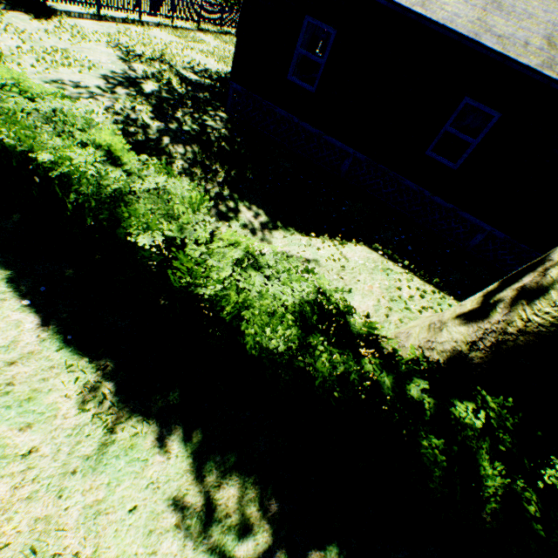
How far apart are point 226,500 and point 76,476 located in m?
1.56

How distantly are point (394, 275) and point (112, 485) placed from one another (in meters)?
5.94

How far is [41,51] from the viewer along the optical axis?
900cm

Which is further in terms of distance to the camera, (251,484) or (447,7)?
(447,7)

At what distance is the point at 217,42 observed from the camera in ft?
58.3

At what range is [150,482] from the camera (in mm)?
3033

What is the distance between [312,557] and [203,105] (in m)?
12.5

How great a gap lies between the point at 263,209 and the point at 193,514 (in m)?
6.09

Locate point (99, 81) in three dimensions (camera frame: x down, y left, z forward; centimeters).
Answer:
(-634, 575, 896)

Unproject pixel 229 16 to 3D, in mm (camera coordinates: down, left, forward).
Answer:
(-19477, 3650, 20672)

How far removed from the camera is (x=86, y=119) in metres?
4.17

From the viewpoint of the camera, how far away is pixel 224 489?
3174 mm

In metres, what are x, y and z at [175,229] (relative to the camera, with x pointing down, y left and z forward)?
(-0.58, 1.22, 3.29)

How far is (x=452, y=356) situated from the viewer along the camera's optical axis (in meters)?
3.75

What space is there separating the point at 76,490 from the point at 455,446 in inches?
141

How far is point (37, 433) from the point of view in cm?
288

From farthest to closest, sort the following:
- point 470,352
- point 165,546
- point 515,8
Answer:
1. point 515,8
2. point 470,352
3. point 165,546

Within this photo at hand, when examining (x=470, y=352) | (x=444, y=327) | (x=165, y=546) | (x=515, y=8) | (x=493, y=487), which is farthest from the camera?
(x=515, y=8)

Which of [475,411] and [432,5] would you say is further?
[432,5]

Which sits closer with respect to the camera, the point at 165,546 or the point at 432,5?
the point at 165,546

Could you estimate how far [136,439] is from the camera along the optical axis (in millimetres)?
3281

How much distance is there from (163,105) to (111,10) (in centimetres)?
1004

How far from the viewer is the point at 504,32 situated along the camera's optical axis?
629 cm
